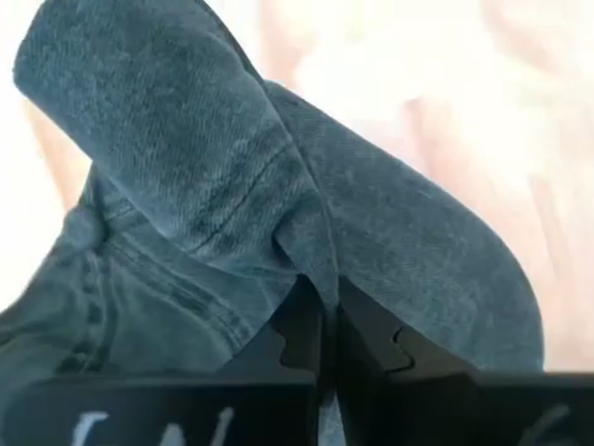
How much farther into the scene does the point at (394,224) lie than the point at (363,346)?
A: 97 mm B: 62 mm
B

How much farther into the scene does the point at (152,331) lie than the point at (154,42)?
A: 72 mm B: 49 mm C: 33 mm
B

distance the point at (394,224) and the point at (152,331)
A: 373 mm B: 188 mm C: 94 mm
C

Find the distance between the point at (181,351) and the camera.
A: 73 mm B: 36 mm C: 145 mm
C

